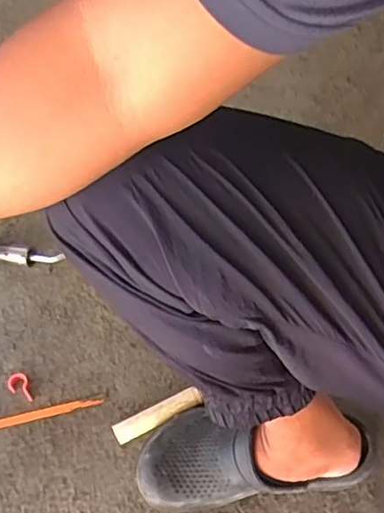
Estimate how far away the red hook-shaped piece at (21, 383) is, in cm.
79.1
